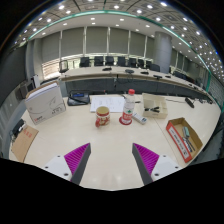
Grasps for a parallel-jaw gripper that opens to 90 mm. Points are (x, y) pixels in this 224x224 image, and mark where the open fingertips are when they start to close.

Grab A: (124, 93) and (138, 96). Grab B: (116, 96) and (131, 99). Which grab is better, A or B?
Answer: A

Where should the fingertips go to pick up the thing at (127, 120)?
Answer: [[124, 94], [137, 96]]

